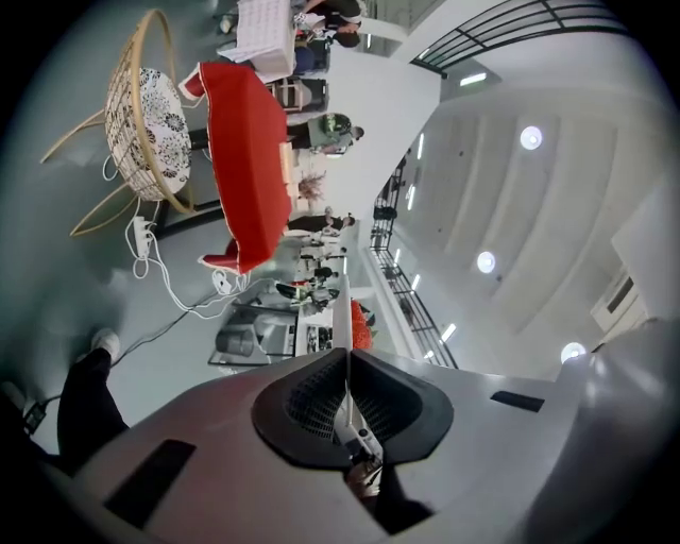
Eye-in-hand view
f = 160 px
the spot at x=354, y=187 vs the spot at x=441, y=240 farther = The spot at x=441, y=240
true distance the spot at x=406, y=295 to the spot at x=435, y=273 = 1.9 m
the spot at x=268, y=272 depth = 2.6 m
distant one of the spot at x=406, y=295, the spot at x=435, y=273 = The spot at x=435, y=273
